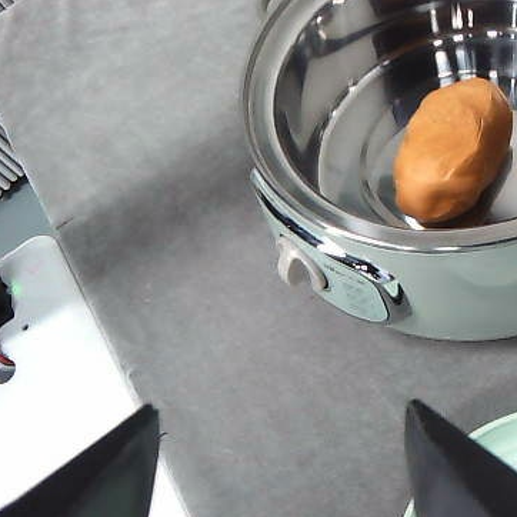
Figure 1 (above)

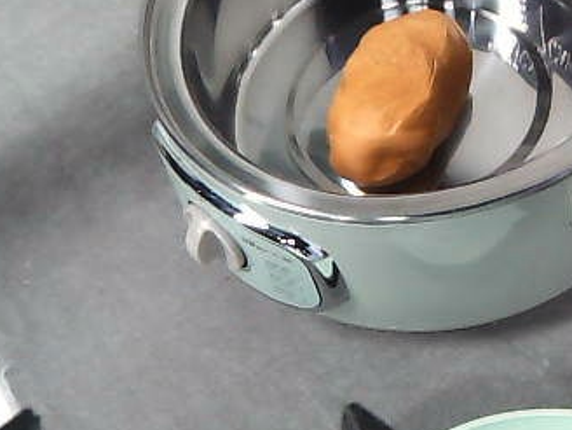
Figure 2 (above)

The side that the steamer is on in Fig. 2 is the right.
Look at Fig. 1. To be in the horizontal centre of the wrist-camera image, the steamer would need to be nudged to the left.
